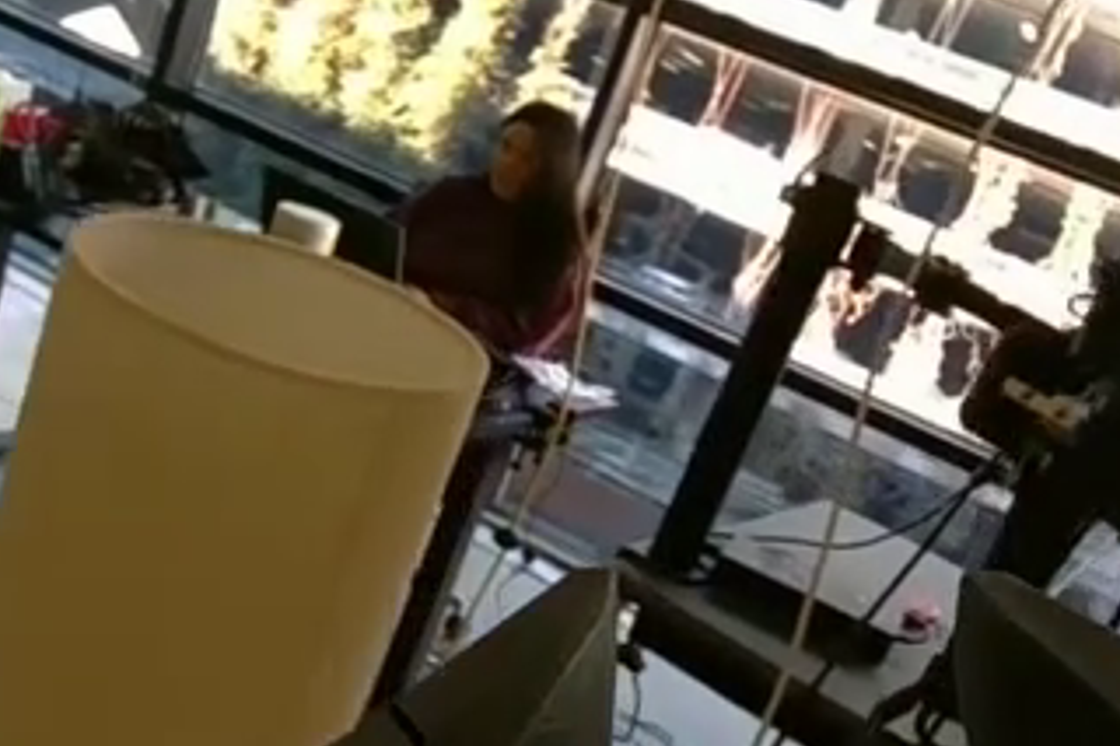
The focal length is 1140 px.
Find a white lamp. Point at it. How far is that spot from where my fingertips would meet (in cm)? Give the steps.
Where the fingertips would meet: pixel (784, 619), depth ≈ 11.0 cm
White lamp: pixel (253, 394), depth ≈ 36.4 cm
Forward = object depth - fingertip depth = 36.4 - 11.0 = 25.4 cm
Right of the fingertips ≈ -14.7 cm
Down from the fingertips ≈ -2.8 cm
Total distance = sqrt(forward^2 + right^2 + down^2) = sqrt(25.4^2 + (-14.7)^2 + (-2.8)^2) = 29.5 cm
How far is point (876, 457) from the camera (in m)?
3.298
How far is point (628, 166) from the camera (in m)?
3.460
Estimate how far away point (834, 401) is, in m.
3.324
